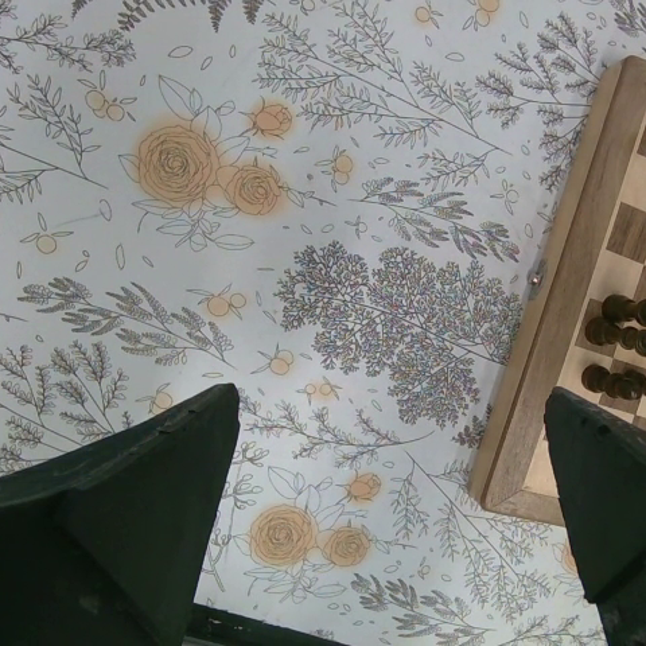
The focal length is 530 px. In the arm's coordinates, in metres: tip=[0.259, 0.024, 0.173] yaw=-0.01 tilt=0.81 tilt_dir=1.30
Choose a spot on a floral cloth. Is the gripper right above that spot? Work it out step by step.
Floral cloth: pixel (290, 201)
Where the gripper would land: (318, 335)
Offset right in the image ≈ -0.016 m
Offset up in the image ≈ 0.076 m
Image right, in the arm's axes = (cos(yaw), sin(yaw)) = (cos(-0.01), sin(-0.01)) = (1.000, -0.010)
Image up, in the arm's axes = (-sin(yaw), cos(yaw)) = (0.010, 1.000)
Move = offset right × image right + offset up × image up = -0.016 × (1.000, -0.010) + 0.076 × (0.010, 1.000) = (-0.015, 0.076) m
Target = tip + move = (0.259, 0.024) + (-0.015, 0.076) = (0.244, 0.100) m
Length of the move = √((-0.015)² + 0.076²) = 0.077 m
Lined up (within 0.02 m)? 0.077 ≥ 0.02, so no
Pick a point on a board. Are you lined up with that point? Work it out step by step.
Board: pixel (630, 238)
Where the gripper would land: (318, 335)
Offset right in the image ≈ 0.188 m
Offset up in the image ≈ 0.061 m
Image right, in the arm's axes = (cos(yaw), sin(yaw)) = (cos(-0.01), sin(-0.01)) = (1.000, -0.010)
Image up, in the arm's axes = (-sin(yaw), cos(yaw)) = (0.010, 1.000)
Move = offset right × image right + offset up × image up = 0.188 × (1.000, -0.010) + 0.061 × (0.010, 1.000) = (0.189, 0.059) m
Target = tip + move = (0.259, 0.024) + (0.189, 0.059) = (0.448, 0.083) m
Length of the move = √(0.189² + 0.059²) = 0.198 m
Lined up (within 0.02 m)? 0.198 ≥ 0.02, so no
